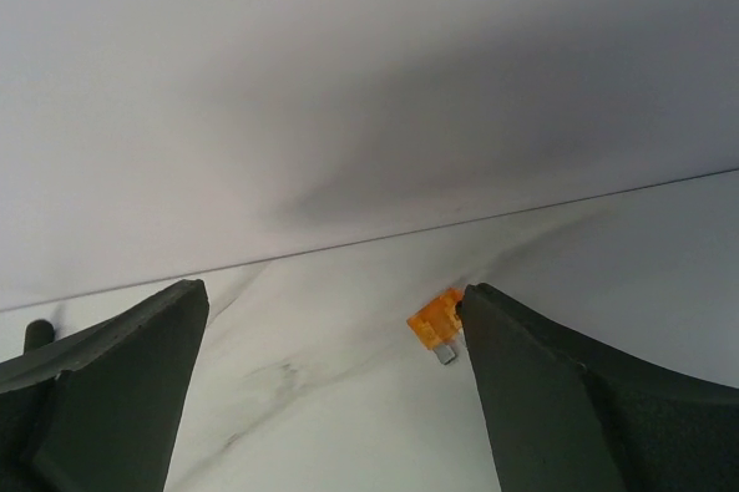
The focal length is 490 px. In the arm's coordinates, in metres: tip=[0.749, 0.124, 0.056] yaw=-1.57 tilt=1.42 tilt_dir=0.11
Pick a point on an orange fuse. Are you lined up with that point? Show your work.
Orange fuse: pixel (435, 323)
Where the gripper would land if lowered straight down: (388, 322)
Gap right in the picture ≈ 0.020 m
Gap up in the picture ≈ -0.005 m
Picture right, in the arm's axes = (cos(yaw), sin(yaw)) = (cos(-1.57), sin(-1.57)) = (0.001, -1.000)
Picture up, in the arm's axes = (-sin(yaw), cos(yaw)) = (1.000, 0.001)
Move = gap right × picture right + gap up × picture up = 0.020 × (0.001, -1.000) + (-0.005) × (1.000, 0.001) = (-0.005, -0.020) m
Goal = tip + move = (0.749, 0.124) + (-0.005, -0.020) = (0.744, 0.104) m
Length of the move = √((-0.005)² + (-0.020)²) = 0.021 m
Lined up (within 0.02 m)? 0.021 ≥ 0.02, so no
